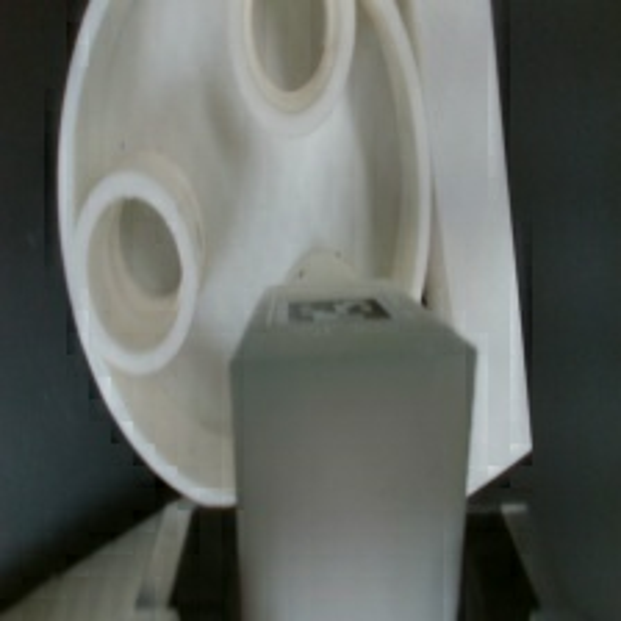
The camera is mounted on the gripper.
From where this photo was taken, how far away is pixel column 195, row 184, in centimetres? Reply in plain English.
Relative to the camera, pixel column 195, row 184 sits at a depth of 14.0 centimetres.

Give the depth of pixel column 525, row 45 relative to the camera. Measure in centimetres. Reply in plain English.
The distance from the camera to pixel column 525, row 45 is 14.7 centimetres.

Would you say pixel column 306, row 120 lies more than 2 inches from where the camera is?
Yes.

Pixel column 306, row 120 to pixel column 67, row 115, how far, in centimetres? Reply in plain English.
The 3D distance between pixel column 306, row 120 and pixel column 67, row 115 comes to 6.2 centimetres.

